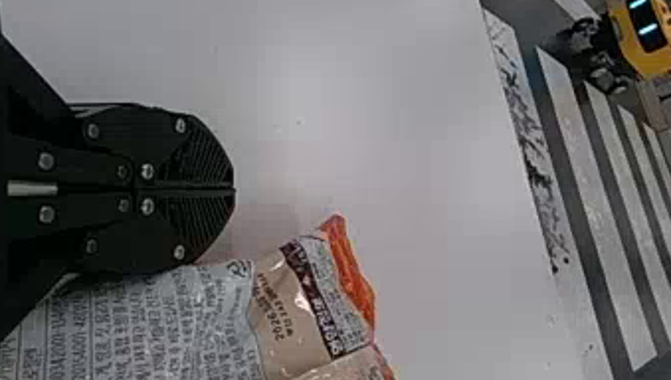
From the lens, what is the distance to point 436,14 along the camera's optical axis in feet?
1.522

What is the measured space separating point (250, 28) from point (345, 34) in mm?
92

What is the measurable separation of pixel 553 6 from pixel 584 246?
2390 mm

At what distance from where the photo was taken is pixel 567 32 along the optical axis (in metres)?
3.761

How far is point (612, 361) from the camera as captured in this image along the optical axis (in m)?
2.258

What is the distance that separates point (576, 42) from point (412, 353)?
177.85 inches

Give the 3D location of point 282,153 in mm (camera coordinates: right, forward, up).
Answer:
(-32, 270, 23)

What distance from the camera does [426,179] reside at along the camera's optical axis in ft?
1.168

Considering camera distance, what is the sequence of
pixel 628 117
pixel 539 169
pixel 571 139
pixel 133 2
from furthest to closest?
pixel 628 117 → pixel 571 139 → pixel 539 169 → pixel 133 2

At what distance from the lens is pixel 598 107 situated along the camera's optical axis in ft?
12.101

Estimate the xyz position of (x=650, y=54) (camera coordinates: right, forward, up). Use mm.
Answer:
(2710, 3471, 1169)

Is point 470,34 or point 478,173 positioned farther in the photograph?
point 470,34

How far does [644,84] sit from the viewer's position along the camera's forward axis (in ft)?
17.463

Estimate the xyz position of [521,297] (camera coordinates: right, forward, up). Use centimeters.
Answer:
(17.6, 39.3, -10.2)

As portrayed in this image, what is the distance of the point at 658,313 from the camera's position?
303.5 centimetres

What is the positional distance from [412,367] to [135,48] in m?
0.252

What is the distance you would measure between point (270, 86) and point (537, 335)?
32.7cm

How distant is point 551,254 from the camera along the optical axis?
2.171 m

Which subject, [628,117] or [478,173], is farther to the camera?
[628,117]

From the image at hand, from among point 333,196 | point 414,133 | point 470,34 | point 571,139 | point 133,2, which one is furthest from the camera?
point 571,139

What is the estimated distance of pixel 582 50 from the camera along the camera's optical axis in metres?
3.959

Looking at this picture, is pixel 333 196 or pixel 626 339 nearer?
pixel 333 196

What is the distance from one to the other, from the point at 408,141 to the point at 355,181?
8.1 cm
